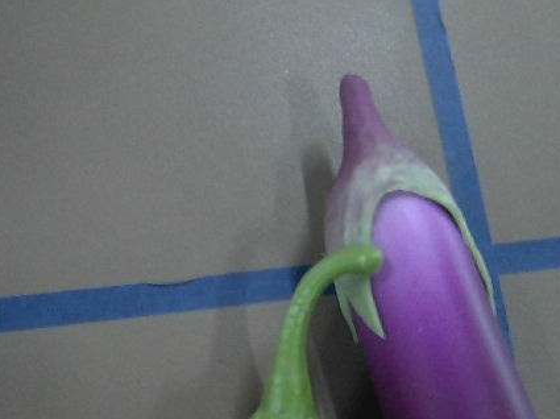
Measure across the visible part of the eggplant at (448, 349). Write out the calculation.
Actual size ≈ 3.3 cm
Endpoints: (369, 374), (501, 333)
Size in pixels = √((501 − 369)² + (374 − 333)²) = 138 px
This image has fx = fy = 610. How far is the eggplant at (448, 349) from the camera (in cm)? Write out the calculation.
Depth = focal length × actual size / size in pixels = 610 × 3.3 / 138 = 14.6 cm
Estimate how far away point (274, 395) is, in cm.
14.9
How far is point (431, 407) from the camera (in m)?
0.141
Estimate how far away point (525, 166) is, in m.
0.195
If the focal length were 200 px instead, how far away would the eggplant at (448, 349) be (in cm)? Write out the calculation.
Depth = focal length × actual size / size in pixels = 200 × 3.3 / 138 = 4.8 cm
